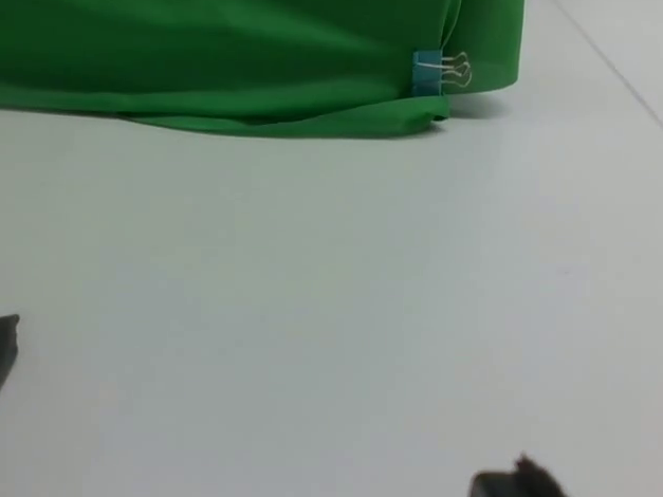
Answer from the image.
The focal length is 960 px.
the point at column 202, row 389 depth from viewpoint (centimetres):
38.9
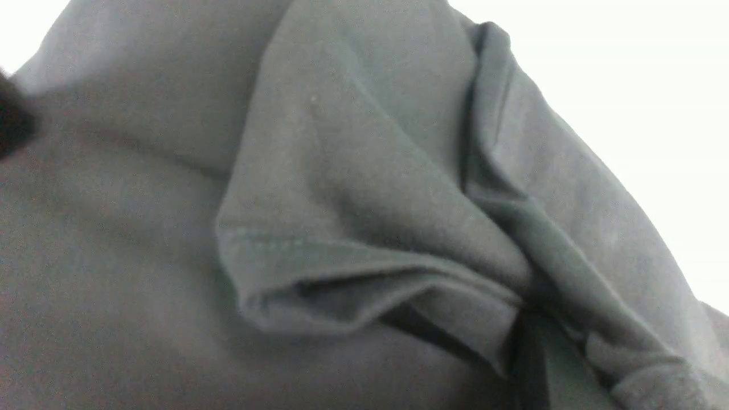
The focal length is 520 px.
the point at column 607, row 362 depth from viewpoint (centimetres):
10.0
